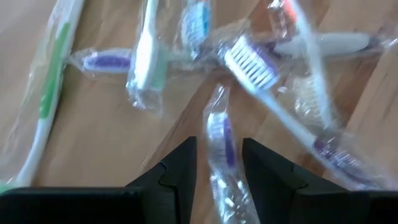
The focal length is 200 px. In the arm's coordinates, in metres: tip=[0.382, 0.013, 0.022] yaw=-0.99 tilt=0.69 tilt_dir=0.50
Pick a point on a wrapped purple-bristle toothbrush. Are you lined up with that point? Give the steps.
Wrapped purple-bristle toothbrush: at (222, 144)
Going straight down, the gripper lands at: (218, 149)
Offset right in the image ≈ 0.002 m
Offset up in the image ≈ 0.003 m
Image right, in the arm's axes = (cos(yaw), sin(yaw)) = (cos(-0.99), sin(-0.99)) = (0.549, -0.836)
Image up, in the arm's axes = (-sin(yaw), cos(yaw)) = (0.836, 0.549)
Move = offset right · image right + offset up · image up = 0.002 · (0.549, -0.836) + 0.003 · (0.836, 0.549) = (0.004, 0.000) m
Target = tip + move = (0.382, 0.013) + (0.004, 0.000) = (0.386, 0.013) m
Distance to move = √(0.004² + 0.000²) = 0.004 m
Lined up (within 0.02 m)? 0.004 < 0.02, so yes
